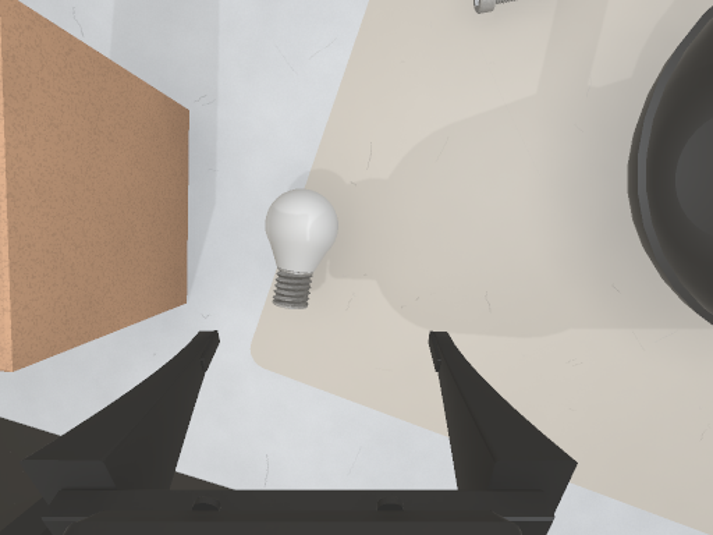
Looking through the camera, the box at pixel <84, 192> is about 4.9 inches away.
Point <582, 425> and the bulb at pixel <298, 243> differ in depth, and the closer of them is the bulb at pixel <298, 243>.
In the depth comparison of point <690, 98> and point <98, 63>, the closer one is point <98, 63>.
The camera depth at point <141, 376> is 8.0 inches.
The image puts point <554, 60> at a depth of 7.0 inches.
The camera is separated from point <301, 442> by 8.0 inches.
